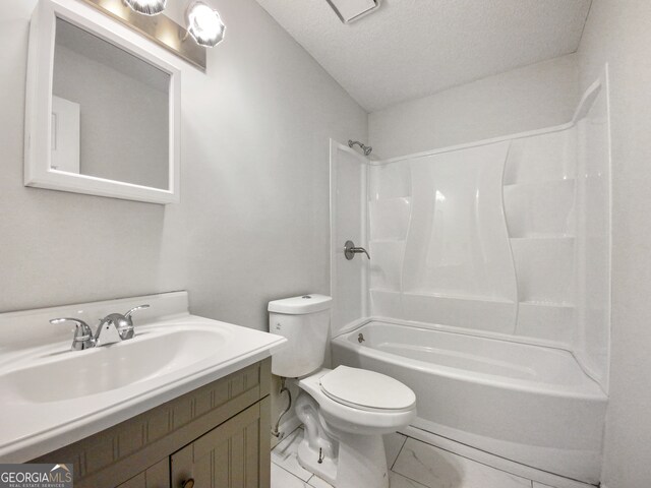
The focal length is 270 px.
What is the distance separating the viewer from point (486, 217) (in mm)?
2021

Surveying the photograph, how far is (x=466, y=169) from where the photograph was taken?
2.11 meters

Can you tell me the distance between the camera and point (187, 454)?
1.98 ft

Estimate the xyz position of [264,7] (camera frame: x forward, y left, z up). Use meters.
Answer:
(1.49, 0.33, 1.30)

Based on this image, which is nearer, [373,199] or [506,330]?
[506,330]

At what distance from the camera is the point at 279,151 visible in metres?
1.57

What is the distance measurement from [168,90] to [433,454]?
2088 mm

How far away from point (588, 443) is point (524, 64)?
2.30m

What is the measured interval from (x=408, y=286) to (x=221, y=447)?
75.8 inches

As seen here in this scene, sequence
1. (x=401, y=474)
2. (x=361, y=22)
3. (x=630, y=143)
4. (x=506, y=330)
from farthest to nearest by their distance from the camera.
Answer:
(x=506, y=330) → (x=361, y=22) → (x=401, y=474) → (x=630, y=143)

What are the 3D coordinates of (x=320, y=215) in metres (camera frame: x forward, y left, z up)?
(1.89, 0.03, 0.20)

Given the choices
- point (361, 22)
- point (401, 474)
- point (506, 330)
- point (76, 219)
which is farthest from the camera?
point (506, 330)

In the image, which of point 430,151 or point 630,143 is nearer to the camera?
point 630,143

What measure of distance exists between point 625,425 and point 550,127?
1.74m

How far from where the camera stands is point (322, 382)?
1301 mm

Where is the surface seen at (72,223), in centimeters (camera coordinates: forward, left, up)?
(83, 77, 6)

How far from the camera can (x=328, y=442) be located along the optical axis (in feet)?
4.50

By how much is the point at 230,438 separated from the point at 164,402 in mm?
251

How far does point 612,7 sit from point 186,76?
1857 millimetres

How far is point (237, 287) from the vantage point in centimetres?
132

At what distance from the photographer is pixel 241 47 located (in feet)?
4.51

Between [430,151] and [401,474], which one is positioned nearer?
[401,474]

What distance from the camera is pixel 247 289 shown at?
1370 millimetres
